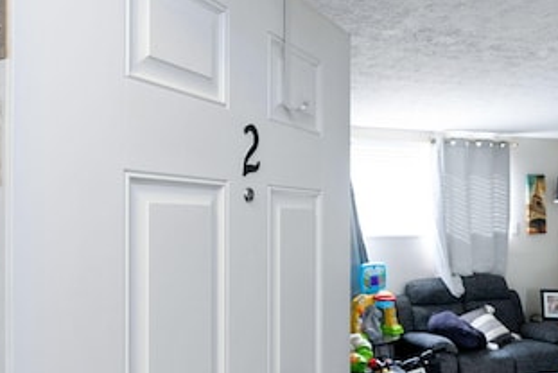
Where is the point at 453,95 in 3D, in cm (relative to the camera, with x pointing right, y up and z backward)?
(123, 63, -373)

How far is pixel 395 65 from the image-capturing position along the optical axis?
3.08 meters

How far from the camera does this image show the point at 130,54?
768 millimetres

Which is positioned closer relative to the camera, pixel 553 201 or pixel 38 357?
pixel 38 357

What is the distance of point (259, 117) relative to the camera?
1.02m

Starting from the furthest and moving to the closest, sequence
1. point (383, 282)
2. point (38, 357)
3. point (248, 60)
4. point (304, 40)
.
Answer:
point (383, 282) → point (304, 40) → point (248, 60) → point (38, 357)

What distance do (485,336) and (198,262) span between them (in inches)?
164

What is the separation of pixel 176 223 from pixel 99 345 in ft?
0.69

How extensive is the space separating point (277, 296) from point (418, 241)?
4.26 meters

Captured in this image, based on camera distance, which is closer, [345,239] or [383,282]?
[345,239]

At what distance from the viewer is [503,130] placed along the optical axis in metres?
5.02

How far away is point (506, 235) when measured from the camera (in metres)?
5.17

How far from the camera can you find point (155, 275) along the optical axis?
780 mm

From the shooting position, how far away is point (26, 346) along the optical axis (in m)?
0.61

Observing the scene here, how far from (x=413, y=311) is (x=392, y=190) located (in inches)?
45.6

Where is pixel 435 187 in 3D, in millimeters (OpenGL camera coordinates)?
(1509, -13, -5032)

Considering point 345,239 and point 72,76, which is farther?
point 345,239

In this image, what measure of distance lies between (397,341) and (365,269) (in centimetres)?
66

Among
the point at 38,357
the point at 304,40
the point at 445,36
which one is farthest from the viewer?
the point at 445,36

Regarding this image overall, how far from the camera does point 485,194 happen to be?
5.16m

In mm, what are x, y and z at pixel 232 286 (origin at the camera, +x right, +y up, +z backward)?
(-76, -172, -917)

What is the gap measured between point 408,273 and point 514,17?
3.13 metres

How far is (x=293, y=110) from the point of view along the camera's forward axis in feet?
3.72
